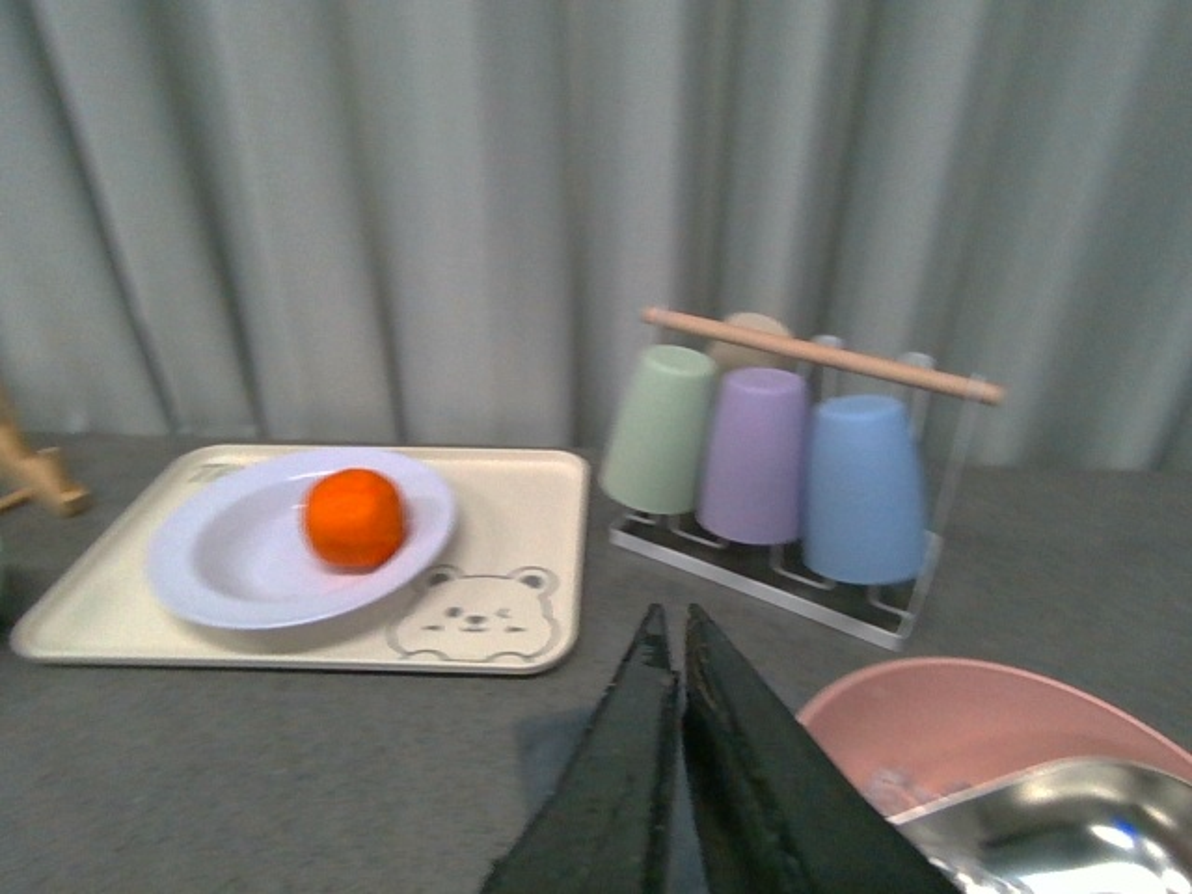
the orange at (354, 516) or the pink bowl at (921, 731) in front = The pink bowl.
